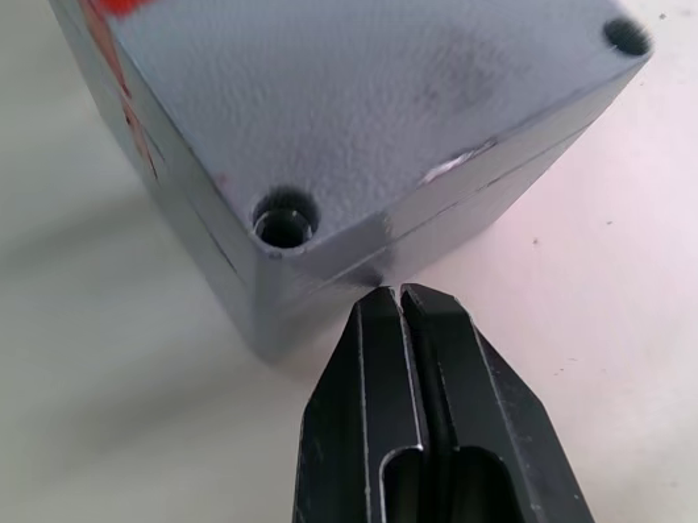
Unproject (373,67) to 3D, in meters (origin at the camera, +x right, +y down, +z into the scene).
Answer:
(0.003, -0.026, 0.069)

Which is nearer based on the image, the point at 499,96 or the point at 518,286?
the point at 499,96

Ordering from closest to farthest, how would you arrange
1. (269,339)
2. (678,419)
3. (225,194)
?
(225,194) < (269,339) < (678,419)

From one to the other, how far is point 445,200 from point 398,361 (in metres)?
0.024

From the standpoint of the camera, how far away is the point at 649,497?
10.8cm

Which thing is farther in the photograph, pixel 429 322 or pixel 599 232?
pixel 599 232

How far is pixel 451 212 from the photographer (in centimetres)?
8.2

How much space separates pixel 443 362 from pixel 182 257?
0.065 m

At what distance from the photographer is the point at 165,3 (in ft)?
0.218

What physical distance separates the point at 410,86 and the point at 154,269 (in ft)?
0.219

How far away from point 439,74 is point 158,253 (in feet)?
0.227

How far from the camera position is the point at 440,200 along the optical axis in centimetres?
7.4

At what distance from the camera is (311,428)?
6.4cm

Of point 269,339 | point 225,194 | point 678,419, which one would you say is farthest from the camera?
point 678,419

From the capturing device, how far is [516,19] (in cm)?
7.6

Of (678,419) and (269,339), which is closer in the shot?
(269,339)

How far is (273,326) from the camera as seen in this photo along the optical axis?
78 millimetres

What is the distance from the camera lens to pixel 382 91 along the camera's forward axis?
68 millimetres

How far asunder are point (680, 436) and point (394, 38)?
107 millimetres

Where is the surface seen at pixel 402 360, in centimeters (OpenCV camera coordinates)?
(0.7, 1.4, 7.1)

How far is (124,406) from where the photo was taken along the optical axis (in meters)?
0.096

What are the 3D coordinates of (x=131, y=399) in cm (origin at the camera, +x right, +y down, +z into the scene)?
(-4.1, 2.6, 9.7)
